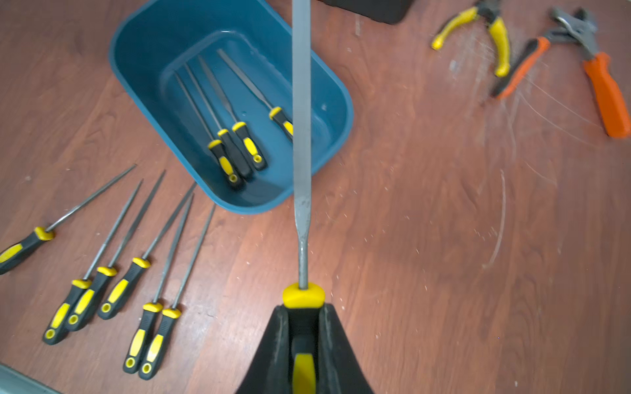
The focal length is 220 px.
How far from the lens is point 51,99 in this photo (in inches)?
10.81

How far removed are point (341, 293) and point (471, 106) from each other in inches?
11.40

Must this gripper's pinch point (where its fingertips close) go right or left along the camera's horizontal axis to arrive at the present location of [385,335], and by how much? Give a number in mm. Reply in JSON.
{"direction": "right", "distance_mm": 85}

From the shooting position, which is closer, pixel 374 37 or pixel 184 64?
pixel 184 64

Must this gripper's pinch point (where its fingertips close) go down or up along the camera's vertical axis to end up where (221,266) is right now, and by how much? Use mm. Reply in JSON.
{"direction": "down", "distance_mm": 25}

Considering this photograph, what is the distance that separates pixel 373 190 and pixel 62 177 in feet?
1.21

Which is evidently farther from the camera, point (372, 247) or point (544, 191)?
point (544, 191)

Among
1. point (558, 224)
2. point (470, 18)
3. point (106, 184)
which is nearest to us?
point (106, 184)

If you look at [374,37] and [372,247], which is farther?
[374,37]

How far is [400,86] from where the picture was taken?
30.2cm

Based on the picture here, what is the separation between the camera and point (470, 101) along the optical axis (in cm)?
30.3

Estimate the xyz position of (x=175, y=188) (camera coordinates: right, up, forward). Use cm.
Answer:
(-15.7, 0.7, 26.2)

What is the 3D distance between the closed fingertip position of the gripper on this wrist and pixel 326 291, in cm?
16.6

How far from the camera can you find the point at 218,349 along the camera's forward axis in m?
0.24

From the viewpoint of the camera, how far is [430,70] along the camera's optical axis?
0.31 m

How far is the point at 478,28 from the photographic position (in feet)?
1.06

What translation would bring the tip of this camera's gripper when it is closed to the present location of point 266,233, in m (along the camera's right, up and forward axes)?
(-0.050, 0.009, 0.163)

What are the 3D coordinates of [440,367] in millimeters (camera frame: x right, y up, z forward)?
(147, -178, 245)

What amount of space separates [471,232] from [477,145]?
109 mm

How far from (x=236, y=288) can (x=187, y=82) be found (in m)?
0.25

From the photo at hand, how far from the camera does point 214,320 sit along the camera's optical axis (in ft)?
0.79

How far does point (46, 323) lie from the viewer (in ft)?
0.76

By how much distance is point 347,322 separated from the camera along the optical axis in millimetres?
247

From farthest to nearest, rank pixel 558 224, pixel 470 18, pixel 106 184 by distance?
pixel 470 18 → pixel 558 224 → pixel 106 184

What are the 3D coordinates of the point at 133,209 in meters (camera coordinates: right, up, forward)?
(-0.203, -0.016, 0.256)

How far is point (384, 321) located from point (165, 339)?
23.3 cm

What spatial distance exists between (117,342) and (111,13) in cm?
38.7
